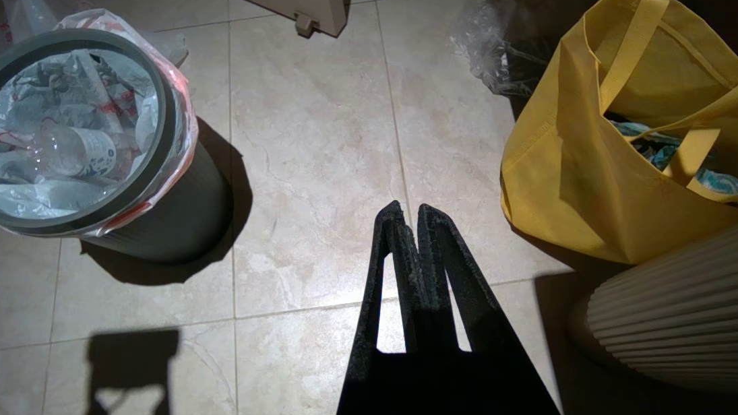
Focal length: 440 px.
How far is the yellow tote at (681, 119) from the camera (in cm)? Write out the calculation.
True size ≈ 28.0 cm
Opposite edges: (606, 258), (724, 42)
Size in pixels = √((724 − 606)² + (258 − 42)²) = 246 px
Distance = focal length × true size ÷ size in pixels = 440 × 28.0 ÷ 246 = 50.1 cm
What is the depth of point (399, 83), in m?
0.807
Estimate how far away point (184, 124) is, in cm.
52.3
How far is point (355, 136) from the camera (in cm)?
78.2
